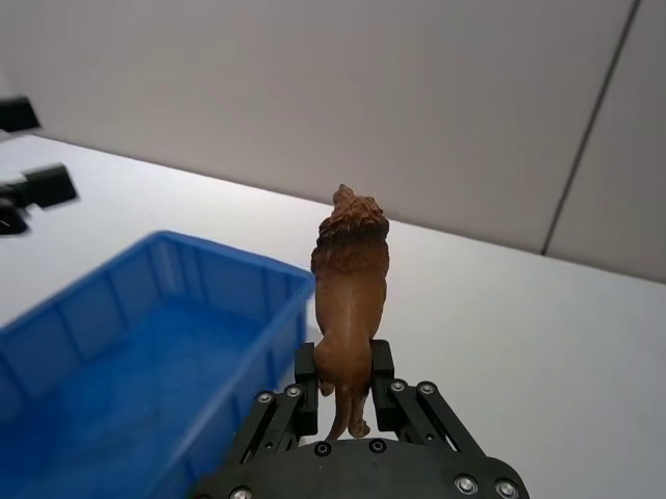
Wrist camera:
> Quick one: depth of the brown lion at <353, 282> (cm)? Roughly is fine. Tell me briefly.
Approximately 16 cm.
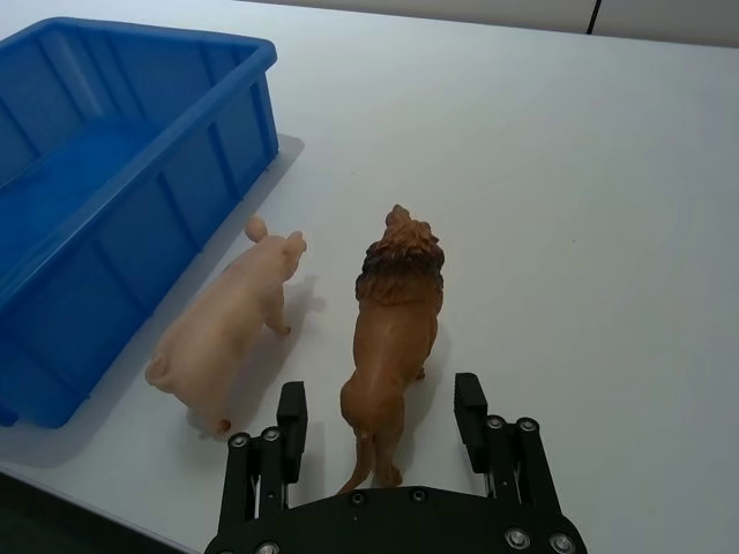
> Quick one: depth of the pig at <225, 330> (cm)? Roughly is fine. Tell me briefly.
Approximately 17 cm.
